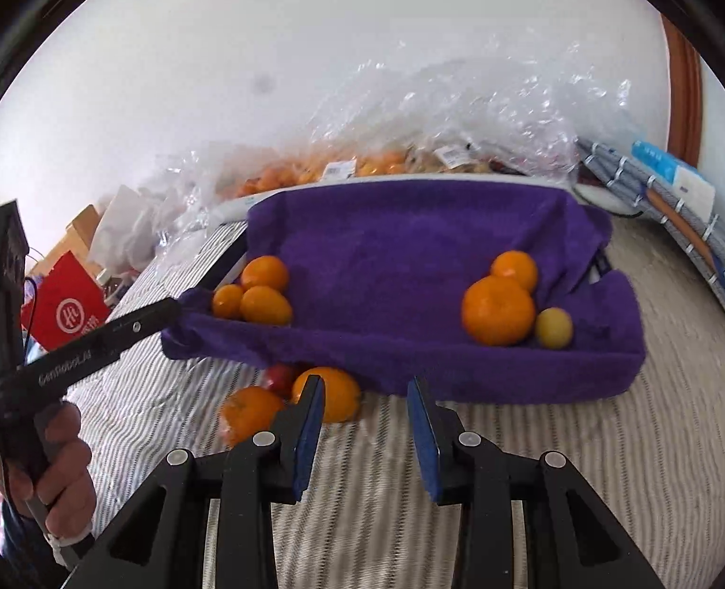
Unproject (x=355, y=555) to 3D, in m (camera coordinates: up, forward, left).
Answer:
(-0.121, 0.095, 0.003)

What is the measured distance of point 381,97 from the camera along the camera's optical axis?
358mm

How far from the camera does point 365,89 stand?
0.356m

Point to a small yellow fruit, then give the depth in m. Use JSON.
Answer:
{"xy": [554, 327], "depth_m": 0.136}

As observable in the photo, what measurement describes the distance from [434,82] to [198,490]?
1.530ft

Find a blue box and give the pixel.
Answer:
(658, 159)

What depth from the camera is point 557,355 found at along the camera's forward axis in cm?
11.3

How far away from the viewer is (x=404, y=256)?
24.3 cm

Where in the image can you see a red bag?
(67, 305)

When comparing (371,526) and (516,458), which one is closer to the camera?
(516,458)

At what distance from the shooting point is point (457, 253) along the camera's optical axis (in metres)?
0.228

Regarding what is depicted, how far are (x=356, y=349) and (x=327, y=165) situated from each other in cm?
33.2

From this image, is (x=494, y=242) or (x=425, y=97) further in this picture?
(x=425, y=97)

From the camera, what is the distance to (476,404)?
14.3cm

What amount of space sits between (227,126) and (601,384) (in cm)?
61.4

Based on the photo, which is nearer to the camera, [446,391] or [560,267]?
[446,391]

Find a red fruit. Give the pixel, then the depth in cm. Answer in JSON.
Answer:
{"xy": [282, 378], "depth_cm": 16.0}

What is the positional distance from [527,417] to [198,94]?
651mm

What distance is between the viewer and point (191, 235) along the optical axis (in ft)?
1.178

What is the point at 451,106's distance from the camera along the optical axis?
32.1 cm

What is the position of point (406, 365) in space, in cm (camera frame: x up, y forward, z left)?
(-3.5, 14.1, -2.2)
